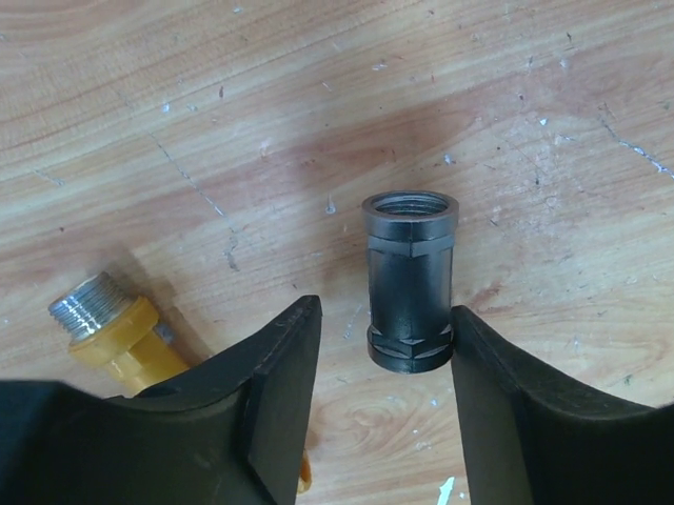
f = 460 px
Input: Would shifting the stubby dark grey fitting to the left, in the camera's view, reduce its clearance from the brass-yellow faucet?
Output: Yes.
Input: From the camera's view, does putting your hand on the left side of the stubby dark grey fitting and pushing move the stubby dark grey fitting toward the brass-yellow faucet?
Output: No.
